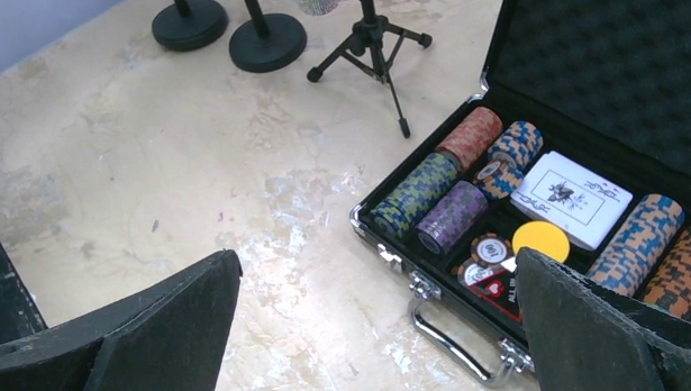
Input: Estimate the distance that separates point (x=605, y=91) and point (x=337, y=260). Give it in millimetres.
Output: About 306 mm.
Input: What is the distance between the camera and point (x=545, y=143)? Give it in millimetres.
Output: Maybe 488 mm.
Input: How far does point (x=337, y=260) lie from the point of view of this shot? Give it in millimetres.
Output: Maybe 491 mm.
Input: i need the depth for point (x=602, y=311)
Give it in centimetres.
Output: It's 9.3 cm away.
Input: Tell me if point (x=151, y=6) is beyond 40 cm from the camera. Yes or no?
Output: Yes.
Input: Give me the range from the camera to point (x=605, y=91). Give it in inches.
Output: Close to 17.7 in.
